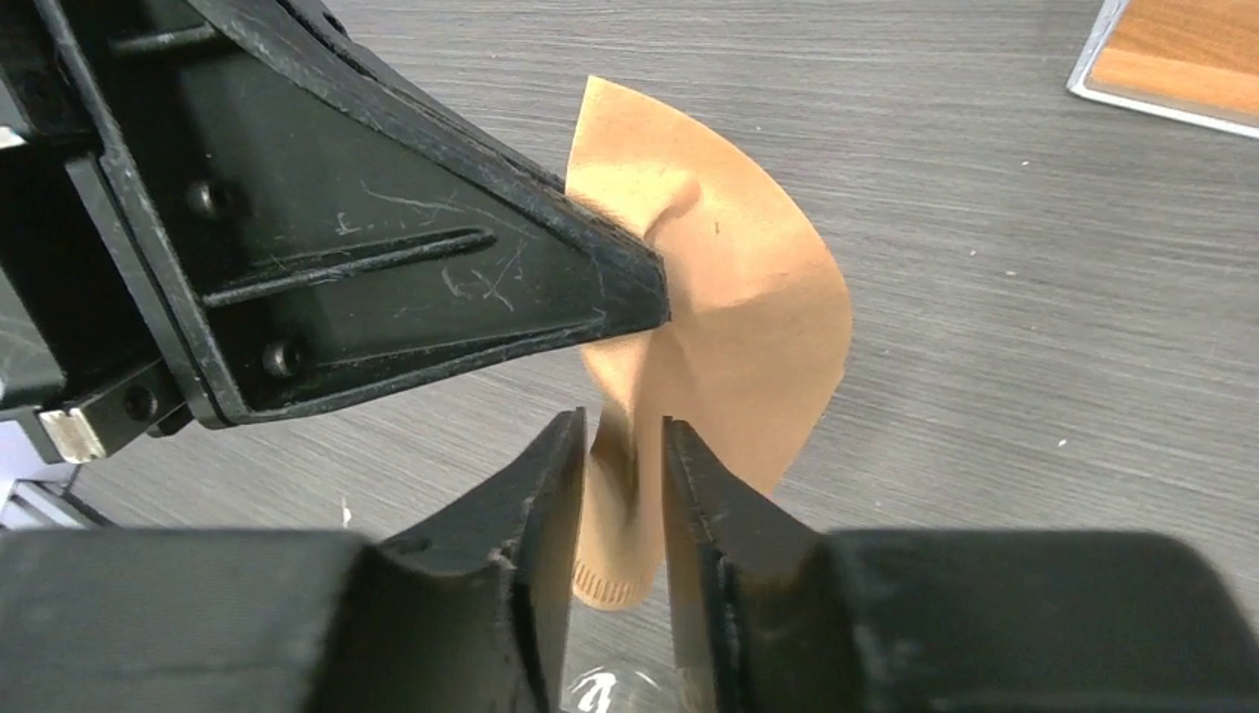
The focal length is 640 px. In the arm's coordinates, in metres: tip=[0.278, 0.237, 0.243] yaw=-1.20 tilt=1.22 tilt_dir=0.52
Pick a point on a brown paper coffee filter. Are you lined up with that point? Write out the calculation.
Brown paper coffee filter: at (737, 370)
Where the gripper would land, going straight down: (620, 431)
Offset right in the picture ≈ 0.027 m
Offset up in the picture ≈ 0.012 m
Picture right, in the arm's axes = (cos(yaw), sin(yaw)) = (cos(-1.20), sin(-1.20)) = (0.362, -0.932)
Picture up, in the arm's axes = (-sin(yaw), cos(yaw)) = (0.932, 0.362)
Move = offset right × picture right + offset up × picture up = 0.027 × (0.362, -0.932) + 0.012 × (0.932, 0.362) = (0.021, -0.021) m
Target = tip + move = (0.278, 0.237) + (0.021, -0.021) = (0.299, 0.216) m
Length of the move = √(0.021² + (-0.021)²) = 0.030 m
Lined up (within 0.02 m)? 0.030 ≥ 0.02, so no
